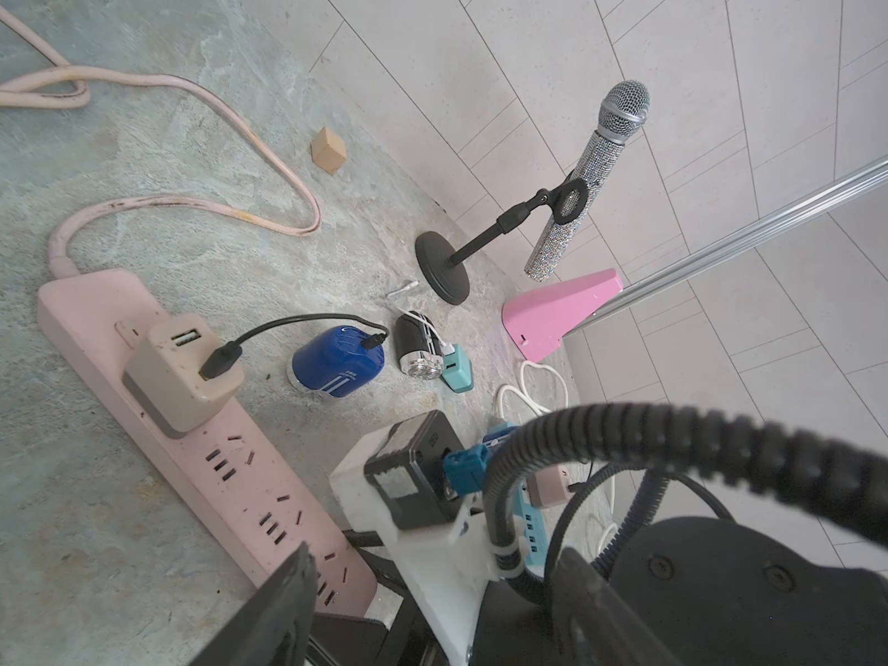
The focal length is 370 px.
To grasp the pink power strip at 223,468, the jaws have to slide left.
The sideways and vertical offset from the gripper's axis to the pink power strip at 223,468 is 4.8 inches left and 2.6 inches down.
